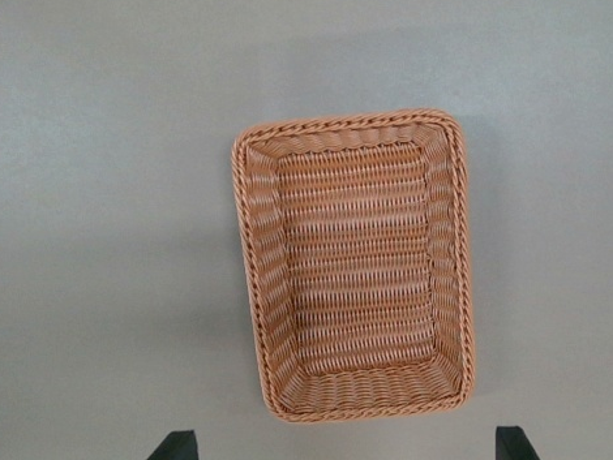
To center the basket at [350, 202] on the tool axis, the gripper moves 2 centimeters left and 7 centimeters up.
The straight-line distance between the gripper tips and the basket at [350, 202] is 44 centimeters.
